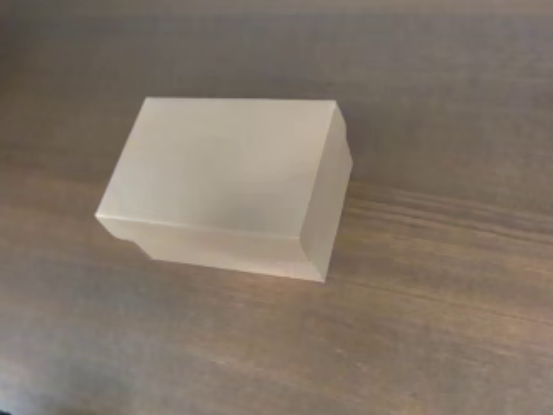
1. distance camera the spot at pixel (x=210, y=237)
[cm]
45.9
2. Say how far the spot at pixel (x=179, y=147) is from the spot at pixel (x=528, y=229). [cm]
32.0
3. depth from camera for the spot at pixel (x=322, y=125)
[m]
0.464
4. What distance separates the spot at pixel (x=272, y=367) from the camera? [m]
0.476
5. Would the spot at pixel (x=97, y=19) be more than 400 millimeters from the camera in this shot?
yes
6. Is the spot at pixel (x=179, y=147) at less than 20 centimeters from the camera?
no
